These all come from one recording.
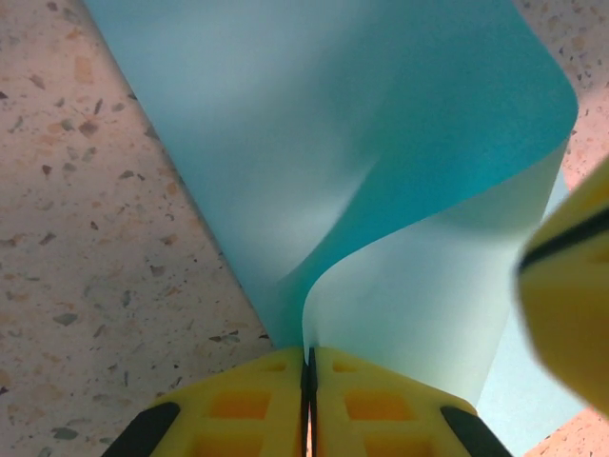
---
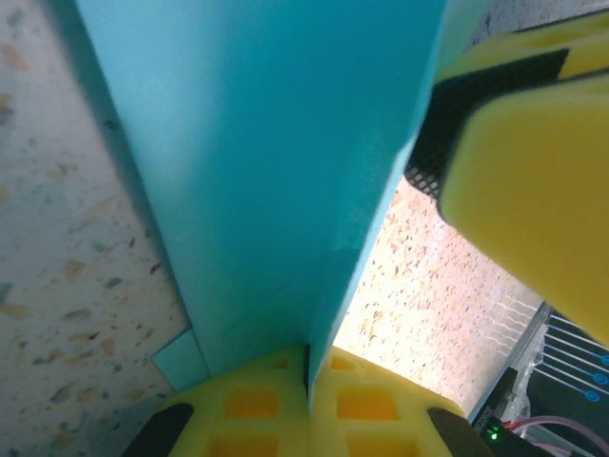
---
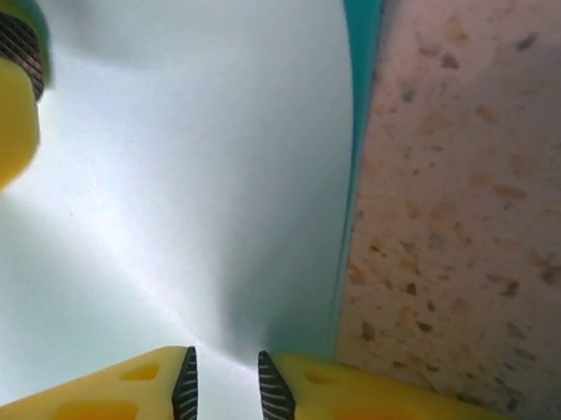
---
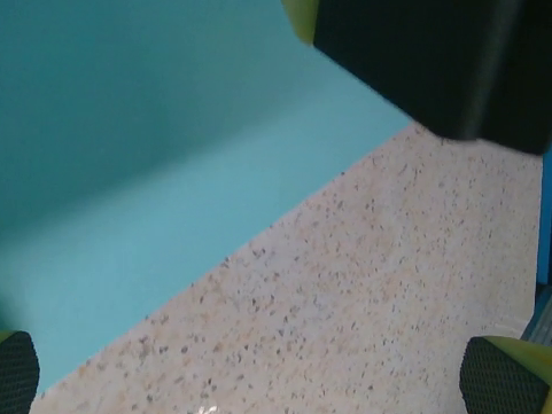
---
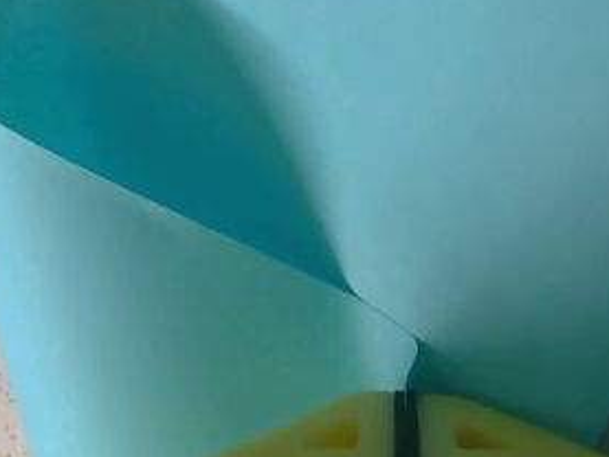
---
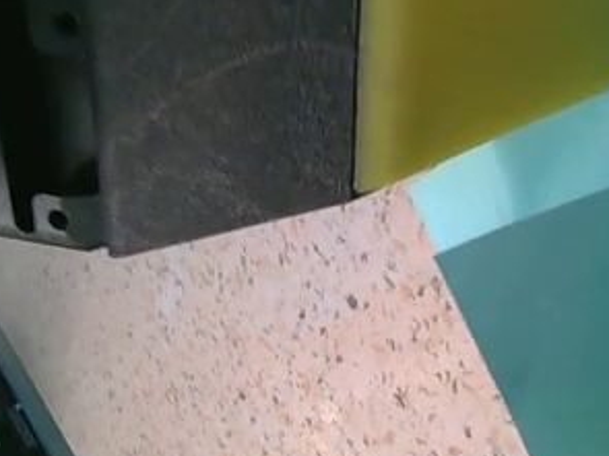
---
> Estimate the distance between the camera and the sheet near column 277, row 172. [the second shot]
Approximately 6.2 cm
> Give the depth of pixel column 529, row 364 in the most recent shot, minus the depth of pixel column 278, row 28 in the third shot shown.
7.3 cm
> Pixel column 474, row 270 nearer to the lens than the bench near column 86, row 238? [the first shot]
Nope
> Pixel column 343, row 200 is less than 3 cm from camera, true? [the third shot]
Nope
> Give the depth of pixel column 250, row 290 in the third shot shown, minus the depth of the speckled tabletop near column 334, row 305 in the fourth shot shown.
-10.3 cm
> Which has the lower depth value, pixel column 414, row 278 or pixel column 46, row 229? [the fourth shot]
Pixel column 46, row 229
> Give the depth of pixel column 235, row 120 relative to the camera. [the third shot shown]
Approximately 7.1 cm
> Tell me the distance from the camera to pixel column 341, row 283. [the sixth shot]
Approximately 18.3 cm
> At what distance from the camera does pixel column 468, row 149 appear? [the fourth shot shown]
Approximately 27.3 cm
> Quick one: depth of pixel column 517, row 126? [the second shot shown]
Approximately 3.7 cm
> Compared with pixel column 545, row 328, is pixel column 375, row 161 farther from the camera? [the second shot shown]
Nope
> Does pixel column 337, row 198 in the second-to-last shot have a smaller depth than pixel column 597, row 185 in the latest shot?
Yep
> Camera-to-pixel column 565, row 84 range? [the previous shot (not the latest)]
Approximately 7.9 cm
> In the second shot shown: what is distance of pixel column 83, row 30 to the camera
Approximately 4.2 cm
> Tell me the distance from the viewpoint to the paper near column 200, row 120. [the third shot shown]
Approximately 7.5 cm
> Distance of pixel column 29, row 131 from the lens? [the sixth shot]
Approximately 11.2 cm
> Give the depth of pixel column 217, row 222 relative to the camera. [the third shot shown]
Approximately 8.3 cm
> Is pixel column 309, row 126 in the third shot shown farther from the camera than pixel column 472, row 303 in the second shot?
Nope
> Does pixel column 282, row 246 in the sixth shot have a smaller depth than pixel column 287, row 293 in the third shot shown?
Nope
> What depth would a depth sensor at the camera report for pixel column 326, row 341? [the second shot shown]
Approximately 7.2 cm
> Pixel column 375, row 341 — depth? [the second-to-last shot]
Approximately 9.6 cm
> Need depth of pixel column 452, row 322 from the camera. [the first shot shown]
Approximately 10.3 cm
